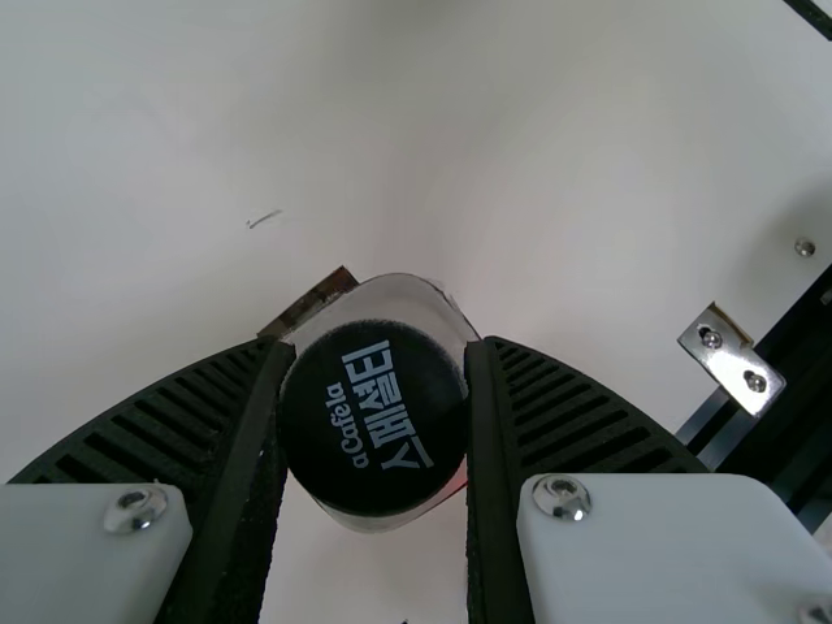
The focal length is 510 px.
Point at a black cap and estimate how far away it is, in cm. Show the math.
Position in the image: (371, 412)
Opposite edges: (372, 321), (372, 515)
Size in the image = 515 - 321 = 194 px
Physical size ≈ 4.1 cm
Depth = focal length × physical size / size in the image = 510 × 4.1 / 194 = 10.8 cm
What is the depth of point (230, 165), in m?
0.336
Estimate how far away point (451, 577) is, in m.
0.296
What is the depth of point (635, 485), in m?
0.069
